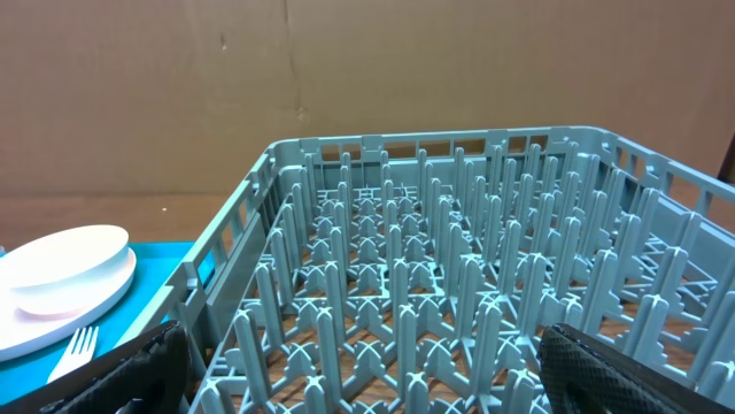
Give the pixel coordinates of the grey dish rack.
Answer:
(461, 286)

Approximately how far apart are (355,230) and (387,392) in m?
0.23

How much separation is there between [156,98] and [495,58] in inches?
20.56

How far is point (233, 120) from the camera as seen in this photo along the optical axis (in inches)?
23.40

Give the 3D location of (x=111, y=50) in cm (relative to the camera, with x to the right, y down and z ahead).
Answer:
(-38.1, -23.4, 55.7)

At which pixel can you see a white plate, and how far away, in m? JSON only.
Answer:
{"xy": [57, 276], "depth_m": 0.369}

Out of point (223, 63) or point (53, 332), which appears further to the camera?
point (223, 63)

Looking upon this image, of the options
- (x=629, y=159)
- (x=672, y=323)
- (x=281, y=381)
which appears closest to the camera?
(x=281, y=381)

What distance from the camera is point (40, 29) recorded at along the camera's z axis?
0.55m

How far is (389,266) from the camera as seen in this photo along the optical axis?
416 mm

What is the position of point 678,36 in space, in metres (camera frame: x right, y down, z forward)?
(0.436, -0.234, 0.512)

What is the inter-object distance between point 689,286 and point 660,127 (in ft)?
1.06

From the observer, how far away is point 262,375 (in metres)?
0.26

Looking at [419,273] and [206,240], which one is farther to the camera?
[419,273]

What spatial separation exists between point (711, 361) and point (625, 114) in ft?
1.33

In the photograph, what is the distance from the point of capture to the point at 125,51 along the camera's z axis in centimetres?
55.6

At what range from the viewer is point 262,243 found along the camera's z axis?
0.43 metres

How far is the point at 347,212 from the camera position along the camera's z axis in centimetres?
51.8

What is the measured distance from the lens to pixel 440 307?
342 millimetres
